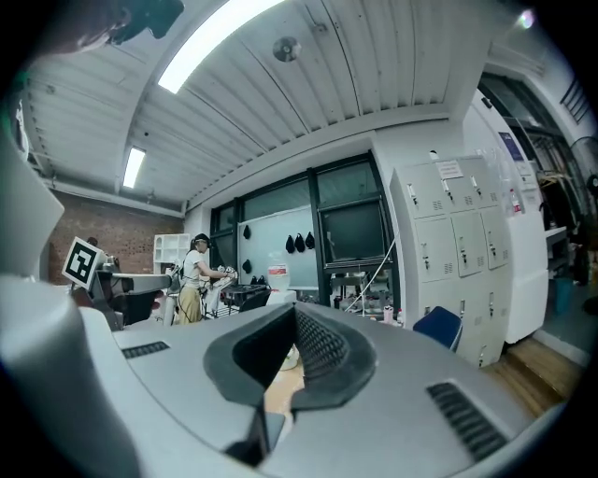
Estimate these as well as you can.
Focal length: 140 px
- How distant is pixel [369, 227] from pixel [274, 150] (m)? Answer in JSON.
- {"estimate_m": 1.84}
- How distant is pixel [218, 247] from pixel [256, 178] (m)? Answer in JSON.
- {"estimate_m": 1.91}
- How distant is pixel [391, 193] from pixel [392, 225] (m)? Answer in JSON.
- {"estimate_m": 0.39}
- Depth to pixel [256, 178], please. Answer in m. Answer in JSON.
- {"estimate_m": 2.31}
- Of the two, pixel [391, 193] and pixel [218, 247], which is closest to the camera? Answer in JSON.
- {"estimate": "pixel [391, 193]"}
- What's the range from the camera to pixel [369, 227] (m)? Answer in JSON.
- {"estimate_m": 1.78}
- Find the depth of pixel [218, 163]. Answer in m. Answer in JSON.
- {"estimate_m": 2.18}
